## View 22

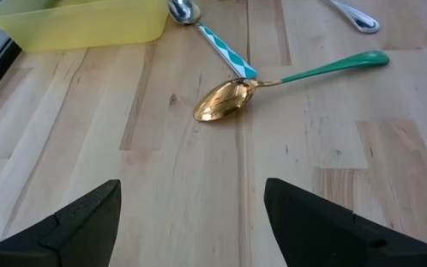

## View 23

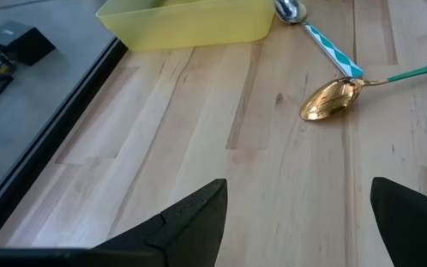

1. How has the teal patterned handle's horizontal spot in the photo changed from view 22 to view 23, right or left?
Right
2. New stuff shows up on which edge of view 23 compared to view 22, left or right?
Left
